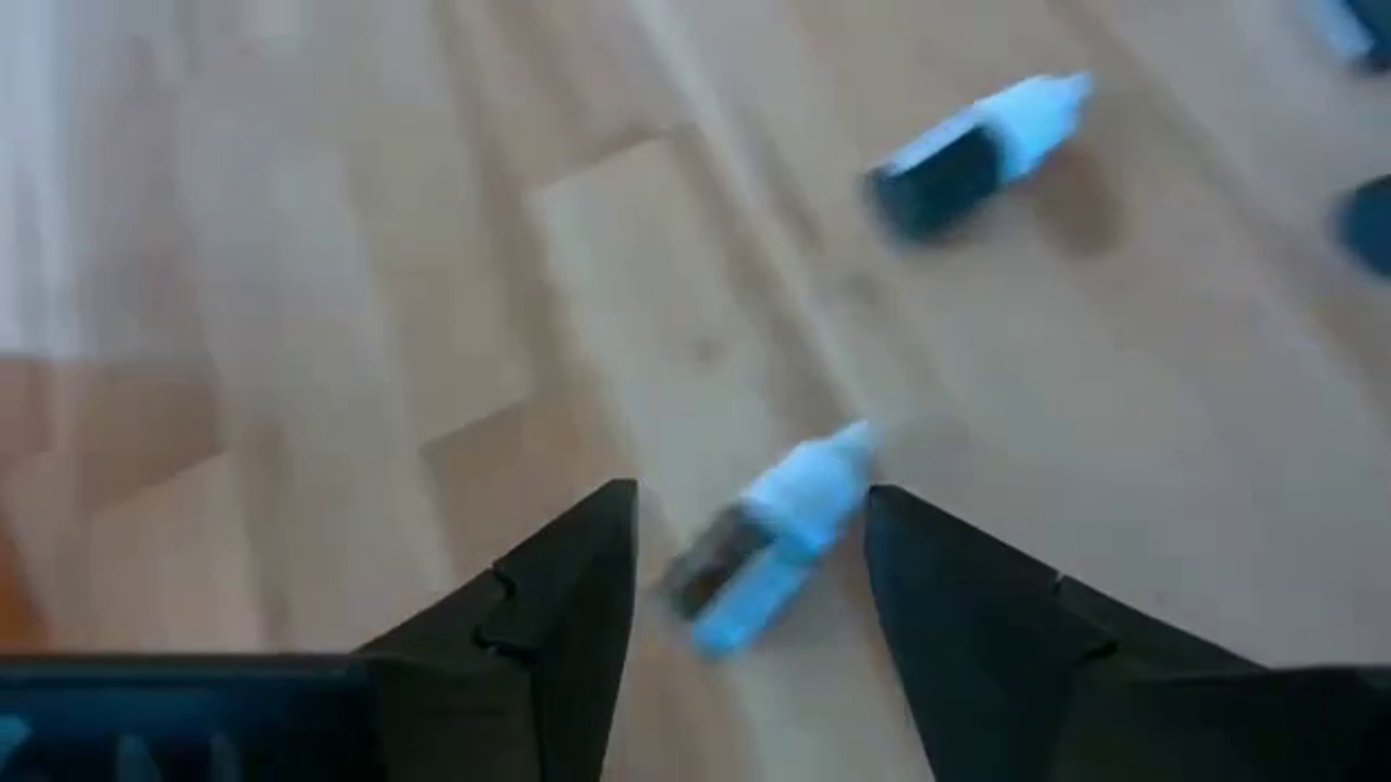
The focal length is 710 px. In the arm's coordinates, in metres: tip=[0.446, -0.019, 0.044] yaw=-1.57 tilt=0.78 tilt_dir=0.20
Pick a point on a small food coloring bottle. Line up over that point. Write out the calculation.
Small food coloring bottle: at (766, 539)
Going straight down, the gripper lands at: (778, 544)
Gap right in the image ≈ -0.002 m
Gap up in the image ≈ 0.001 m
Image right, in the arm's axes = (cos(yaw), sin(yaw)) = (cos(-1.57), sin(-1.57)) = (0.001, -1.000)
Image up, in the arm's axes = (-sin(yaw), cos(yaw)) = (1.000, 0.001)
Move = gap right * image right + gap up * image up = -0.002 * (0.001, -1.000) + 0.001 * (1.000, 0.001) = (0.001, 0.002) m
Target = tip + move = (0.446, -0.019) + (0.001, 0.002) = (0.447, -0.017) m
Length of the move = sqrt(0.001^2 + 0.002^2) = 0.002 m
Lined up before the move (within 0.02 m)? 0.002 < 0.02, so yes
